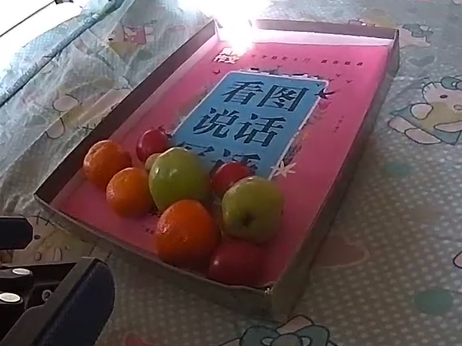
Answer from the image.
gripper opening for the red fruit located at [236, 260]: 0.029 metres
farther of the green fruit located at [179, 176] and the red fruit located at [236, 260]: The green fruit
